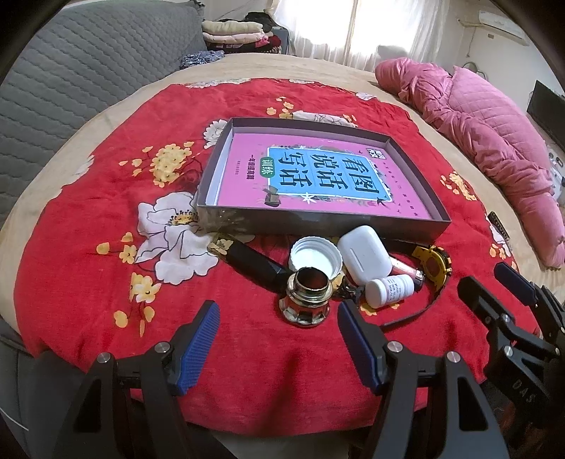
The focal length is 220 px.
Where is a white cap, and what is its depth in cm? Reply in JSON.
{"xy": [316, 256], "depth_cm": 20.9}
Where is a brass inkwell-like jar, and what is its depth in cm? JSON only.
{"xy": [306, 297], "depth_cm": 15.5}
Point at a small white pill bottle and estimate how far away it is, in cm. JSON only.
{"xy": [388, 289], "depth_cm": 17.2}
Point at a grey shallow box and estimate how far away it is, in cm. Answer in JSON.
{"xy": [317, 221], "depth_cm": 20.8}
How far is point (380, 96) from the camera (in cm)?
70.2
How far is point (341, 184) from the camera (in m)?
0.27
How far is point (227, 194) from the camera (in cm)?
24.2
